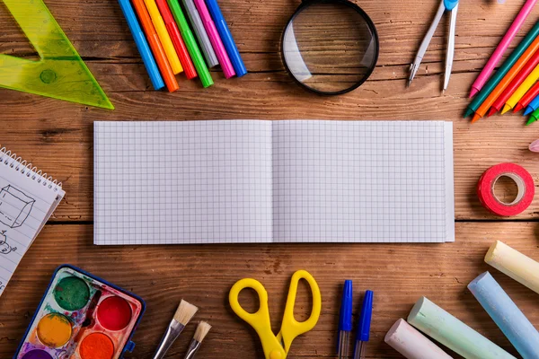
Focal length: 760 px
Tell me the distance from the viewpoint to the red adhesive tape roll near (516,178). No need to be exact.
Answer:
0.63 m.
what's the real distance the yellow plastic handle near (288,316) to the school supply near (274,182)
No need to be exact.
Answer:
0.11 m.
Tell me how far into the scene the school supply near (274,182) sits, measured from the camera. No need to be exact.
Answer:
0.64 m.
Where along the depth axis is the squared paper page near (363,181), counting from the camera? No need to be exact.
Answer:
0.64 m.
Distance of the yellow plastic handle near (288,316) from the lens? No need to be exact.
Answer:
0.63 m.
